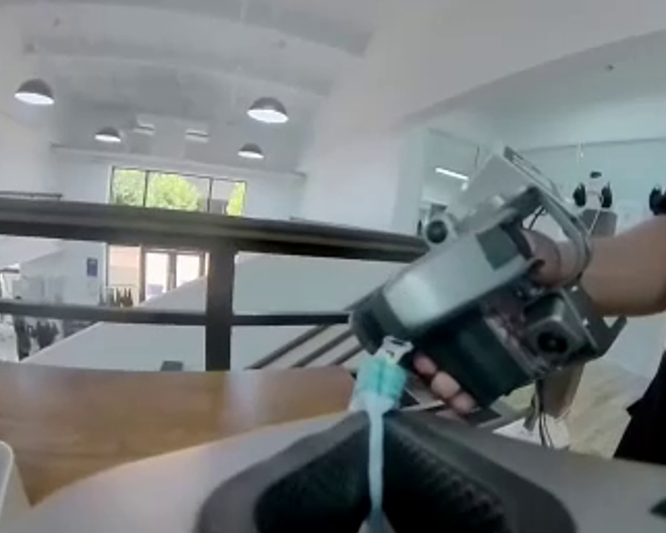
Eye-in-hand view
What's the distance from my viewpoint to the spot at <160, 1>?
286 cm
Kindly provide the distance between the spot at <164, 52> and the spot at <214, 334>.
524 cm
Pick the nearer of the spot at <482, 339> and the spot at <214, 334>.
the spot at <482, 339>
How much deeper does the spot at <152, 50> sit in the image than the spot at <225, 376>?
330 cm
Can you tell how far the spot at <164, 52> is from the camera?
395 cm
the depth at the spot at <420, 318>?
11 cm
